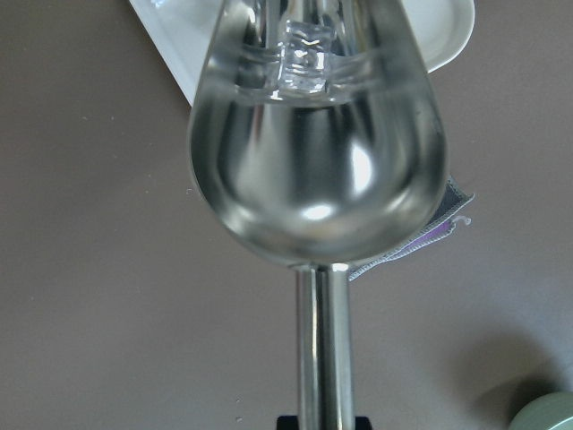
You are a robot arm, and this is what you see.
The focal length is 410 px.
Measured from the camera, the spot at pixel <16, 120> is 31.5 cm away.
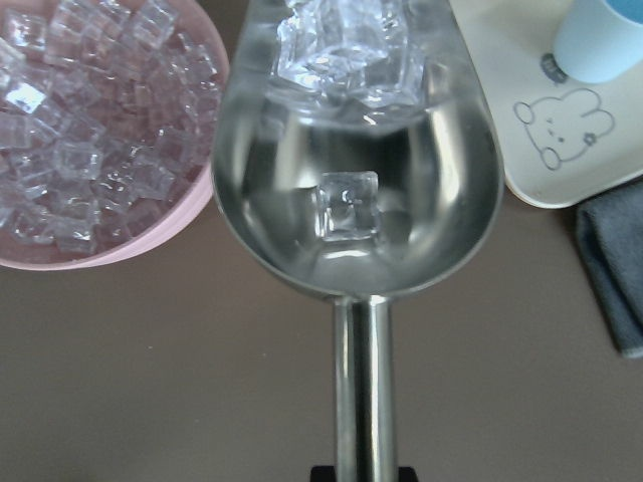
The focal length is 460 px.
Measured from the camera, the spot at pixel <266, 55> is 19.6 cm away.
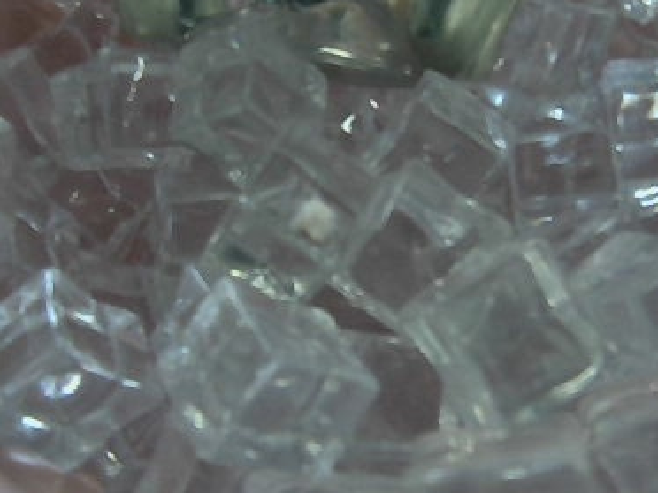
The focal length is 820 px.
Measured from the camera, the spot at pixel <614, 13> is 17.9 cm away.
